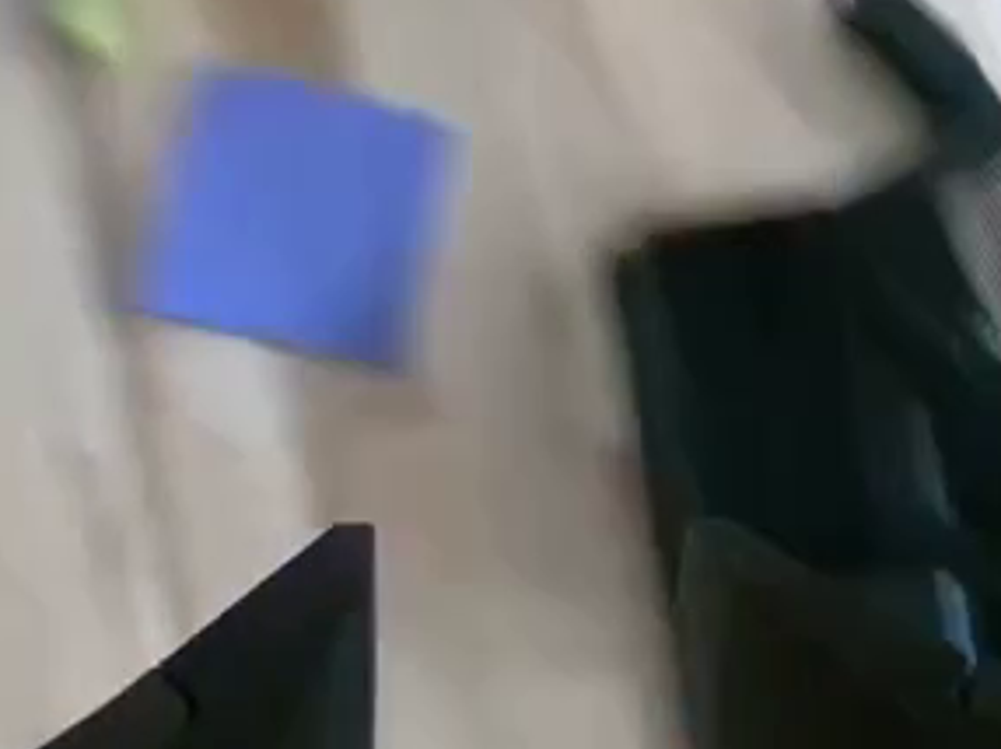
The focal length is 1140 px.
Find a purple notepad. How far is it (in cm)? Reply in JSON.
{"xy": [295, 232], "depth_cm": 32.6}
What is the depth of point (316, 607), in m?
0.08
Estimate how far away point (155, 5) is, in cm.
33.1
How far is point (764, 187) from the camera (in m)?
0.34
